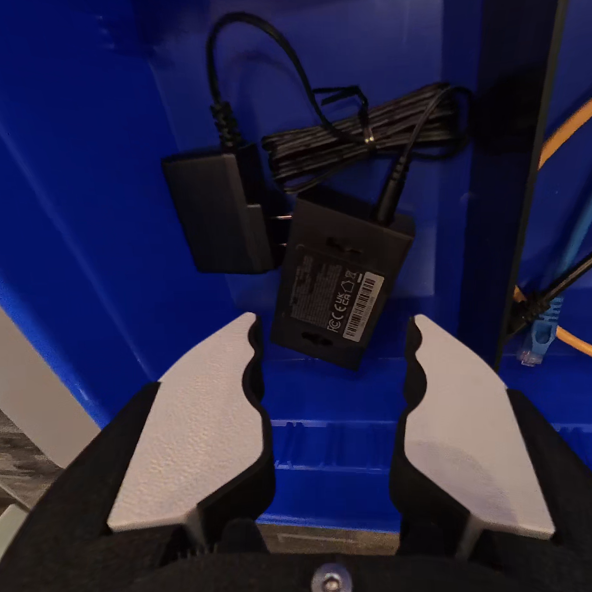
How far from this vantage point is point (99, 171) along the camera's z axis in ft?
0.462

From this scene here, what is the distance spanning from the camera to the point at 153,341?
6.19 inches

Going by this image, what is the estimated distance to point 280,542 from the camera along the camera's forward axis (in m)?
2.043

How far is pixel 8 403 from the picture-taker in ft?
1.124

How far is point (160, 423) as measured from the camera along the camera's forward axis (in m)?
0.080

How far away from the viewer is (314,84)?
0.508 ft

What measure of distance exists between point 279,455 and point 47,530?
127 millimetres

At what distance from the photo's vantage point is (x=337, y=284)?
16.8 centimetres

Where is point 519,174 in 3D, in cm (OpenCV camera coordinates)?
(5.9, -3.1, 9.1)

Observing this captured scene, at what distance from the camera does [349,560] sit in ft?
0.154

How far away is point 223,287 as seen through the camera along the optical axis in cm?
20.8

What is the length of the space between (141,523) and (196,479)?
1.1 cm

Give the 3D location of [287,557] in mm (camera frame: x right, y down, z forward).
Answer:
(-1, 39, 48)

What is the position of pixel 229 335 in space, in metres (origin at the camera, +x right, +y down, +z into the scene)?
(-0.020, 0.014, 0.113)

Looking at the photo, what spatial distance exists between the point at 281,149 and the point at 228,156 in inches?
0.84
